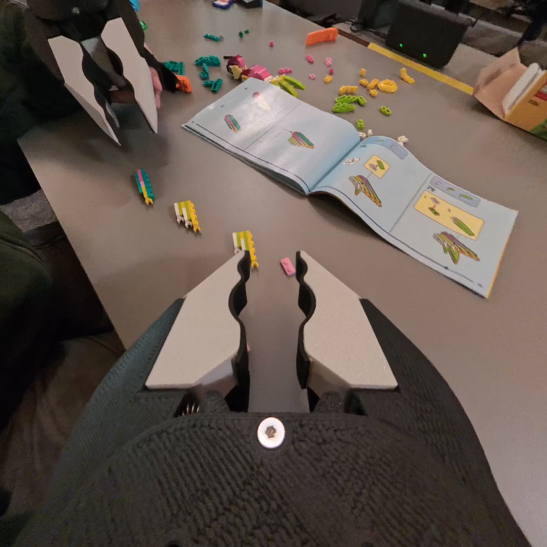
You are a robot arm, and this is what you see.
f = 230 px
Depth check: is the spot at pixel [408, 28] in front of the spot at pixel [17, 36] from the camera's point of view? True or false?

False.

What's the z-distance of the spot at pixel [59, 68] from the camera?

21.0 centimeters.

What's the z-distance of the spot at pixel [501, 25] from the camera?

240.9 centimeters.

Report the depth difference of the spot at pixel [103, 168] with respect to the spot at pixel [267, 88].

-5.6 centimeters.

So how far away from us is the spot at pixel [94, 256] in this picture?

20.6 centimeters.

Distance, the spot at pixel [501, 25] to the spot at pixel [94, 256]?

425.2 centimeters.

